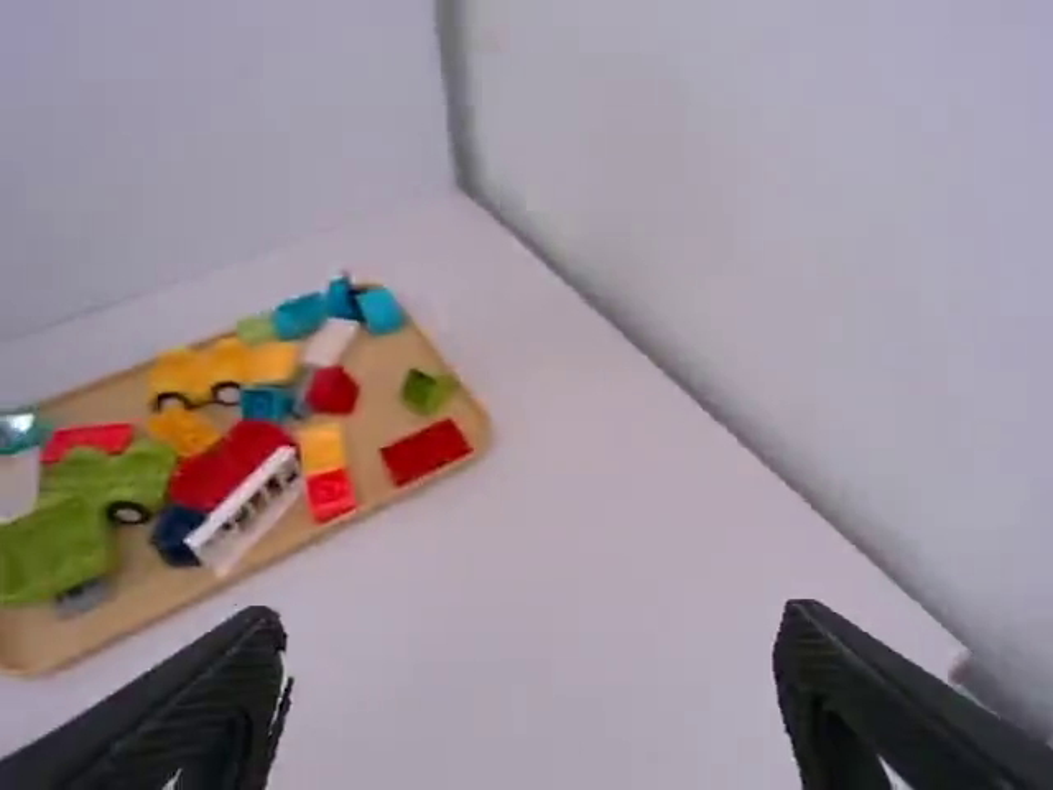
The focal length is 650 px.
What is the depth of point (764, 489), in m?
0.513
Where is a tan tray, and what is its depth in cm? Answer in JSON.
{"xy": [41, 641], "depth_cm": 43.6}
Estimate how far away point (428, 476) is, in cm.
51.1
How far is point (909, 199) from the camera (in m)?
0.366
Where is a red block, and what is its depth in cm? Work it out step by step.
Position in the image: (425, 451)
Opposite edges: (389, 469), (462, 434)
Apparent size = sqrt((462 - 389)**2 + (469 - 434)**2) = 81 px
Actual size ~ 6.4 cm
Distance = focal length * actual size / apparent size = 650 * 6.4 / 81 = 51.4 cm
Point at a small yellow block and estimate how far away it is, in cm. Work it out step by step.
Position in the image: (320, 440)
Opposite edges: (301, 451), (343, 444)
Apparent size = sqrt((343 - 301)**2 + (451 - 444)**2) = 43 px
Actual size ~ 3.4 cm
Distance = focal length * actual size / apparent size = 650 * 3.4 / 43 = 51.4 cm
